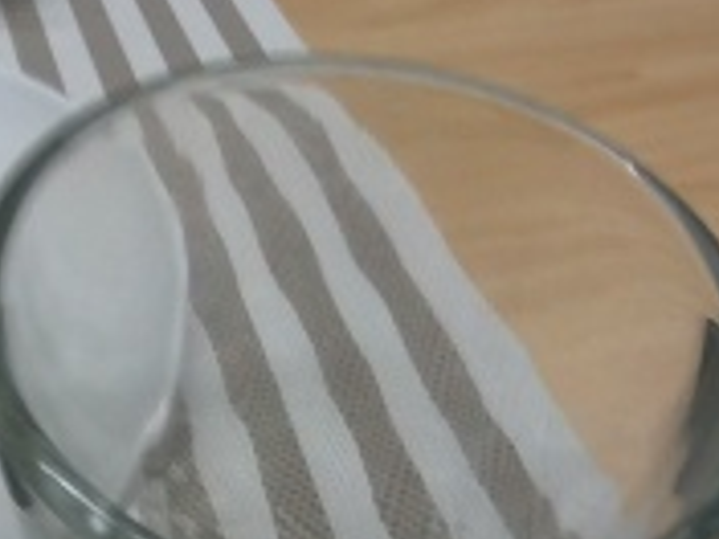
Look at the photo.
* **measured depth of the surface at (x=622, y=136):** 11.6 in
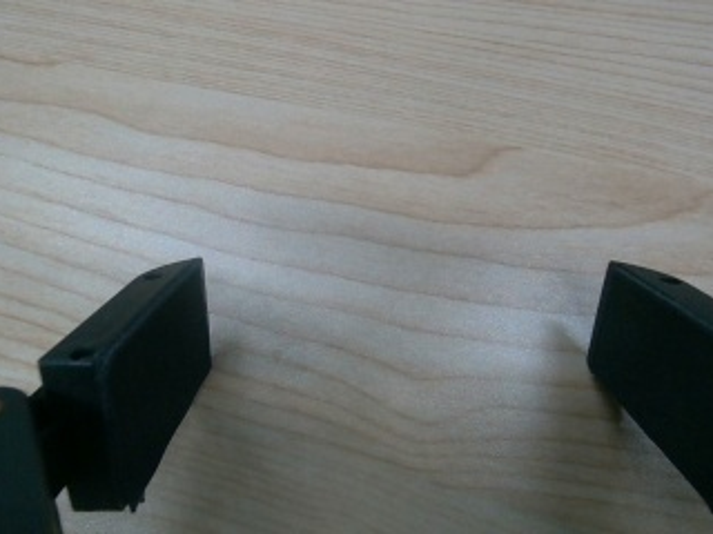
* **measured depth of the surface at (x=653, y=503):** 4.0 in
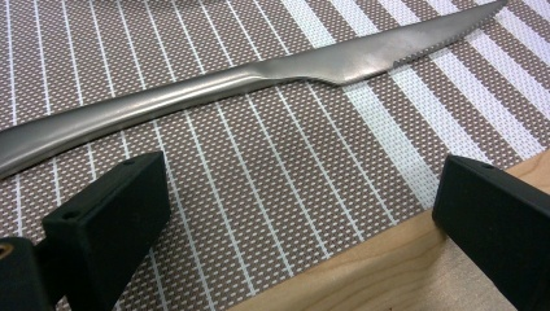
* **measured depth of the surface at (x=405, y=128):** 4.4 in
